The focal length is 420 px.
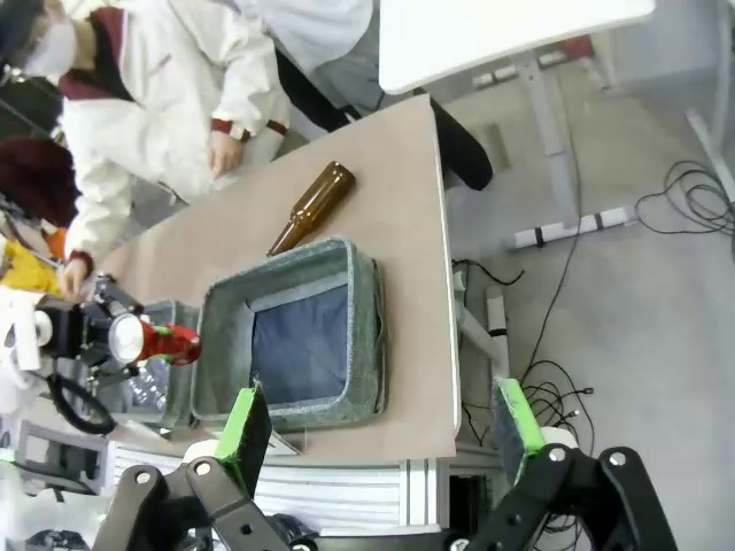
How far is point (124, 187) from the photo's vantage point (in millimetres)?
938

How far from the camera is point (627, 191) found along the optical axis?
137.5 cm

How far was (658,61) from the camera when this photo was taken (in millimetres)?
1288

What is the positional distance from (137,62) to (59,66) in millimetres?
185

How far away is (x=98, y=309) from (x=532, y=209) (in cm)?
156.5

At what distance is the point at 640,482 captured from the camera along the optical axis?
0.249 ft

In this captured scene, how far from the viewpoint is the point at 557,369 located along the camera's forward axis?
1.305 metres

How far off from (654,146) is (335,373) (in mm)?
1617

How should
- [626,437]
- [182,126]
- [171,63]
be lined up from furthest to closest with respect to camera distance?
1. [626,437]
2. [182,126]
3. [171,63]

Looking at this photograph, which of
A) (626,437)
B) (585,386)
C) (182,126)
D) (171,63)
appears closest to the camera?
(171,63)

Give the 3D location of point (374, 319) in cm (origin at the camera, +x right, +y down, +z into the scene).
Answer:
(0.9, 4.2, 51.8)

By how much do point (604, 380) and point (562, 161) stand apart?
717mm

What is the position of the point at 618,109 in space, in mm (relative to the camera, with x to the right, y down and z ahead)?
(1115, -784, 1509)

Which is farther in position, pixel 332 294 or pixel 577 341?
pixel 577 341

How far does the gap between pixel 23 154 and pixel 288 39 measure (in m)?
1.422

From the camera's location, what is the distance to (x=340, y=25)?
1.056 m

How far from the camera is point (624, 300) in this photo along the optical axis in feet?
4.119

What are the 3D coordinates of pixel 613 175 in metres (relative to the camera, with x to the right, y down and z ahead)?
(0.984, -0.443, 1.431)

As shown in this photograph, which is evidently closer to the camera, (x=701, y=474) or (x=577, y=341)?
(x=701, y=474)

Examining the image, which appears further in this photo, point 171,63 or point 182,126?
point 182,126

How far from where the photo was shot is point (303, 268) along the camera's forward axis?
23.54 inches

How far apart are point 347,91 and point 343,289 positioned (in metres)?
0.971

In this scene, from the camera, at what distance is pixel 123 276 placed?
1.073 metres
